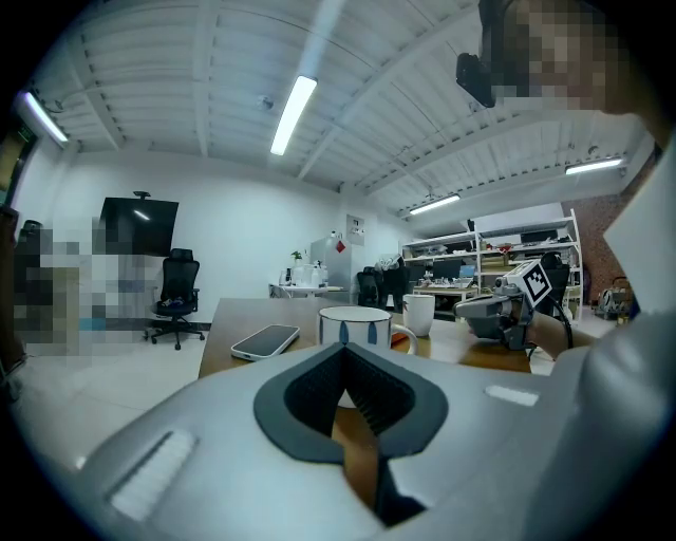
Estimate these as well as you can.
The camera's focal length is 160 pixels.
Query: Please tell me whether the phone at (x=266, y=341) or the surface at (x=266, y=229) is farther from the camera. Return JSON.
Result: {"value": "surface at (x=266, y=229)"}
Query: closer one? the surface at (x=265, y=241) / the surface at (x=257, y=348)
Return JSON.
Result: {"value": "surface at (x=257, y=348)"}
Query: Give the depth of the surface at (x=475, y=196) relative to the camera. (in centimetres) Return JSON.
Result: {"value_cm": 270}
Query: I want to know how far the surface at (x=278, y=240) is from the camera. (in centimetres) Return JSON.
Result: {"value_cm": 256}
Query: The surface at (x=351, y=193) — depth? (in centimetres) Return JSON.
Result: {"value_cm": 330}
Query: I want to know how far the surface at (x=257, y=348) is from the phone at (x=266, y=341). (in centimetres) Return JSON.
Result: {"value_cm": 3}
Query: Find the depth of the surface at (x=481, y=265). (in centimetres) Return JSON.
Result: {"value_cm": 259}
